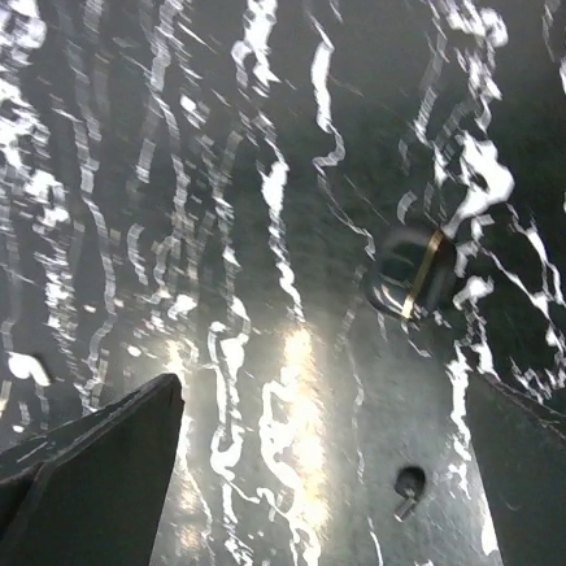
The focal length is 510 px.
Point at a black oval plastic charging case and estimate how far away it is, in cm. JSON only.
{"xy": [412, 278], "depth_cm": 27.2}
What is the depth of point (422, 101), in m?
0.286
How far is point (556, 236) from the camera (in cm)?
26.9
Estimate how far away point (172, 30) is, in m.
0.335
